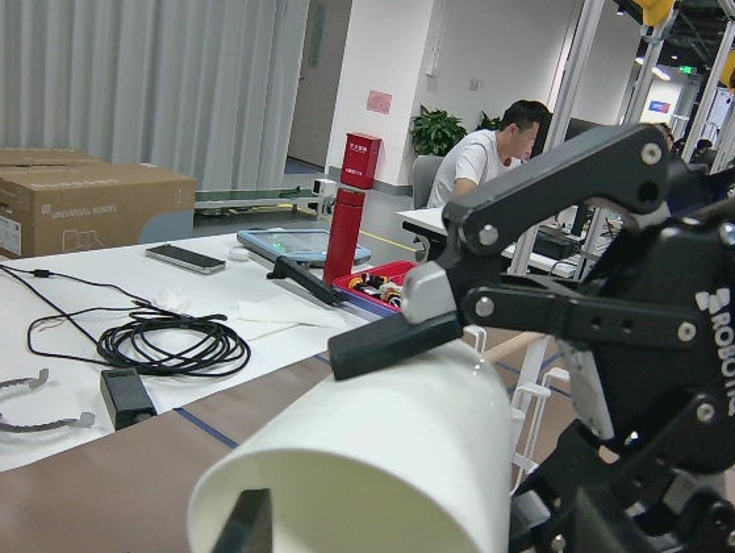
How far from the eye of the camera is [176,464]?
60.4 cm

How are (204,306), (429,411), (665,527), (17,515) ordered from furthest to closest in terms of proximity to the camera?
(204,306) → (17,515) → (665,527) → (429,411)

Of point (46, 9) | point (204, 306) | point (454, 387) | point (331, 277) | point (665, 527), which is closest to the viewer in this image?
point (454, 387)

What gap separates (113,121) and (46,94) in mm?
414

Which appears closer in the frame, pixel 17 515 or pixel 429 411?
pixel 429 411

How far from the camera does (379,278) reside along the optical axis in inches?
54.95

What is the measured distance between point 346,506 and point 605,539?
5.9cm

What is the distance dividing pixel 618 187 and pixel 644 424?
71 millimetres

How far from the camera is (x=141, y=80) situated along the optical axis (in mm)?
3786

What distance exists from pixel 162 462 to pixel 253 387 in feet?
0.599

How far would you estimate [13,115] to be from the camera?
3309 mm

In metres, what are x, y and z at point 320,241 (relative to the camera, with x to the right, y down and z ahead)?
(-0.123, -0.091, 1.602)

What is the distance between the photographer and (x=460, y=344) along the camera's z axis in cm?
19.9

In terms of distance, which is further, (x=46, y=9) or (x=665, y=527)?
(x=46, y=9)

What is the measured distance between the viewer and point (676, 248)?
0.555 ft

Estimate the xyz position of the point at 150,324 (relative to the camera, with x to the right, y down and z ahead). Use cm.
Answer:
(-35.9, 8.0, 101.9)

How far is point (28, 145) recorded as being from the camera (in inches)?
133.70

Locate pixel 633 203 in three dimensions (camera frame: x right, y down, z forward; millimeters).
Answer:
(74, -20, 167)

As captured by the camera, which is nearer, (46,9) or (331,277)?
(331,277)

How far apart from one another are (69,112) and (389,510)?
12.832ft

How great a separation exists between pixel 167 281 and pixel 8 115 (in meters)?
2.670

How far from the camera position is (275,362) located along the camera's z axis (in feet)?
3.307

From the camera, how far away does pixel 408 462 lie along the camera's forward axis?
0.121 meters
